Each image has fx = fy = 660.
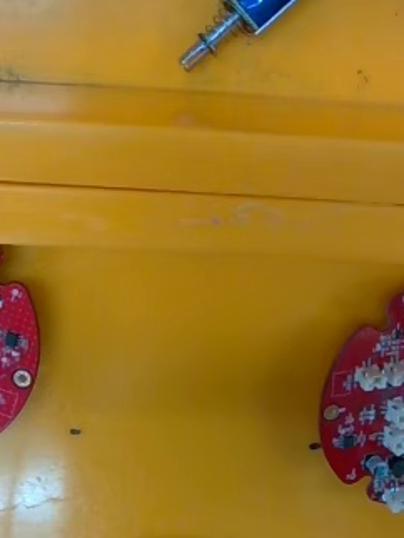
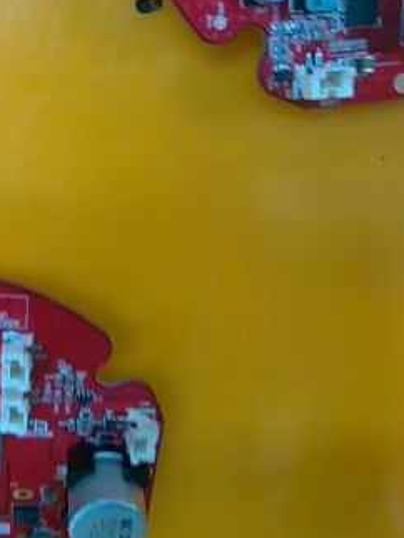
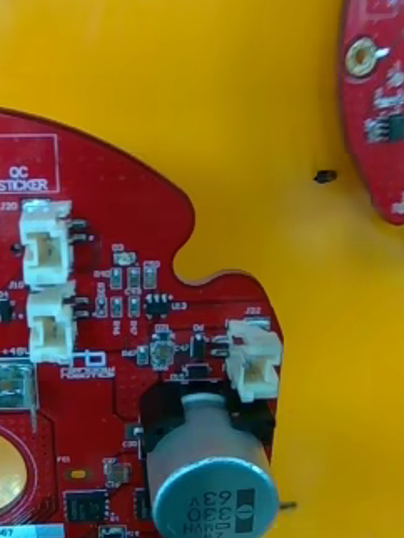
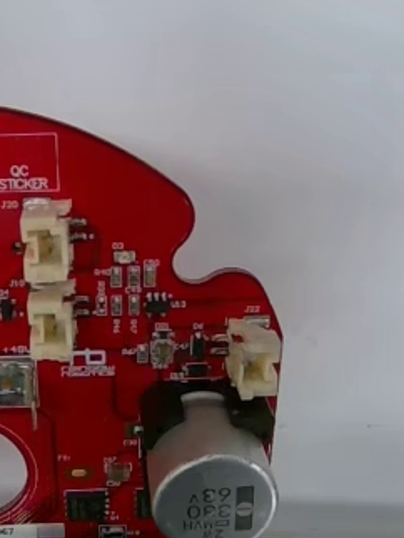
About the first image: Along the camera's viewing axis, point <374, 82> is 22.3 cm out.
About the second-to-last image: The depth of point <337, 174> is 14.6 cm.
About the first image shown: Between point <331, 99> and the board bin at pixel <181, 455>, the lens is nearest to point <331, 99>.
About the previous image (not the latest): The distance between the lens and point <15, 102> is 12.5 cm.
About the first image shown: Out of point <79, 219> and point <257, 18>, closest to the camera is point <79, 219>.
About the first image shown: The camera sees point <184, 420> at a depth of 25.4 cm.
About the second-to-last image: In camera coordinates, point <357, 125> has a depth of 12.6 cm.
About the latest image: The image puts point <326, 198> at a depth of 13.0 cm.
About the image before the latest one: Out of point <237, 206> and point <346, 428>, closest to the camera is point <237, 206>.
